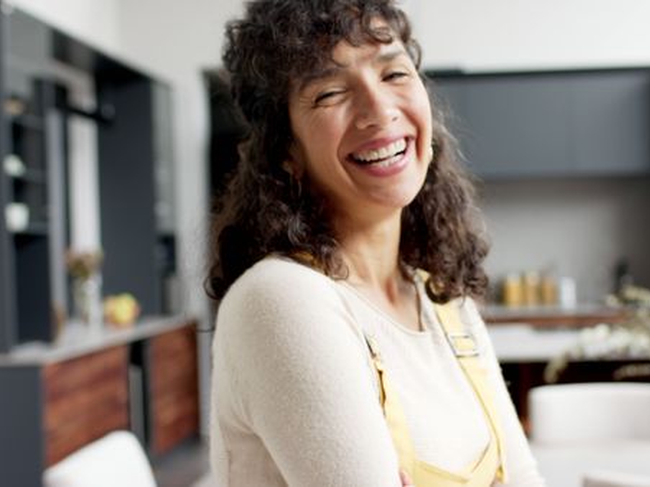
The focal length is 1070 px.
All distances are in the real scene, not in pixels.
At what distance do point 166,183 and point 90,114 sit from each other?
758 mm

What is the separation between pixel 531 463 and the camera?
1.35 meters

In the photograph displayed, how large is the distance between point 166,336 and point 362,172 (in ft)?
16.7

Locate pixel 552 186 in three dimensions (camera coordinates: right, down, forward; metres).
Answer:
(1.51, -0.38, 7.02)

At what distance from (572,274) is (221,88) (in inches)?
224

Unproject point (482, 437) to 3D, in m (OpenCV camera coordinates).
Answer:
(0.18, 0.22, 1.21)

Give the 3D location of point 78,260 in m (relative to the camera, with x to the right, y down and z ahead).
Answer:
(-1.28, 0.09, 5.56)

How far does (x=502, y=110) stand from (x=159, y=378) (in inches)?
105

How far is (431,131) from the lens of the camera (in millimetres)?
1310

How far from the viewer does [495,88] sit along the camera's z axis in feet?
21.8

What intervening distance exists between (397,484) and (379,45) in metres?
0.48

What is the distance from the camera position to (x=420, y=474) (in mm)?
1111

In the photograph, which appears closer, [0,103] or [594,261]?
[0,103]

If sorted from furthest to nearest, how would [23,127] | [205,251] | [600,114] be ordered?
[600,114], [23,127], [205,251]

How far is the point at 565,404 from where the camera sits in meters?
3.18

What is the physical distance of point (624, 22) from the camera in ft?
22.4

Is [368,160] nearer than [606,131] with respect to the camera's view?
Yes

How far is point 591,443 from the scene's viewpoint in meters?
2.83

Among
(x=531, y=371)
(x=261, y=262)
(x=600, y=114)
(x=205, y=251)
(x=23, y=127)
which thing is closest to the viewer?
(x=261, y=262)

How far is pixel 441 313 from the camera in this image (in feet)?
4.37

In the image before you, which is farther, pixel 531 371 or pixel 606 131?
pixel 606 131

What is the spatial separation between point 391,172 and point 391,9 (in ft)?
0.62

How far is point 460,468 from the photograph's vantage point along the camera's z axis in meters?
1.16
